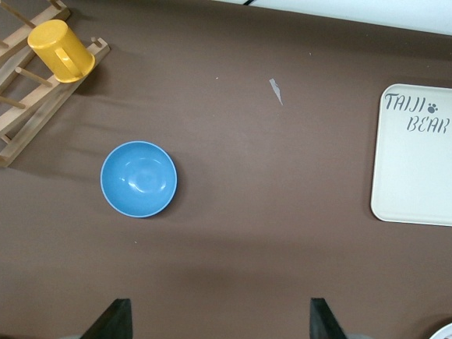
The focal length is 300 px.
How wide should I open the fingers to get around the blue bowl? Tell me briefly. Close to 13.3 cm.
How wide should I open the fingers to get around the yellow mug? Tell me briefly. Close to 6.6 cm.
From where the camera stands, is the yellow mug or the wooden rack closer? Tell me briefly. The yellow mug, it seems.
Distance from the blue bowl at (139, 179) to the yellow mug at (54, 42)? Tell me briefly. Somewhere around 25.1 cm.
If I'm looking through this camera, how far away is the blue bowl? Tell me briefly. Depth: 56.6 cm.
